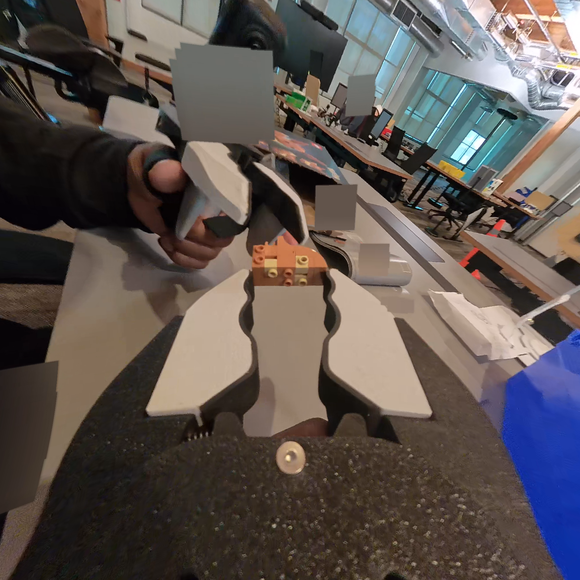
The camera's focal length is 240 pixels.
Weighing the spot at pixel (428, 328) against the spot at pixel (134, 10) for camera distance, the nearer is the spot at pixel (428, 328).
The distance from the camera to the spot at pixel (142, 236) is 27.5 cm.
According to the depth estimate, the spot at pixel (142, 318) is 20.5 cm from the camera.
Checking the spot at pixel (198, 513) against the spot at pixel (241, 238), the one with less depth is the spot at pixel (198, 513).
